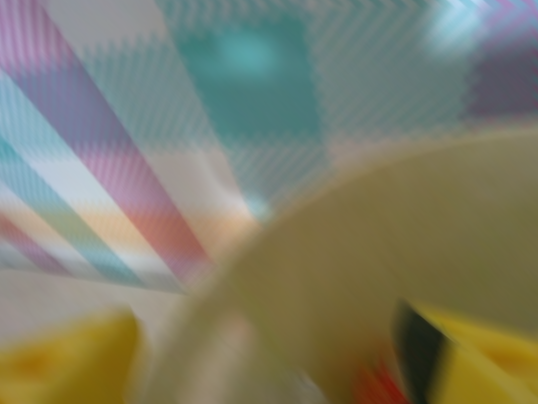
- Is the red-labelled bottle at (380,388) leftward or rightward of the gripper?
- right
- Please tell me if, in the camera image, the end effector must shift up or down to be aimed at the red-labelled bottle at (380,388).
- down
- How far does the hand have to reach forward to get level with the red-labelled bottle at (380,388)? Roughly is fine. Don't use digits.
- eight centimetres
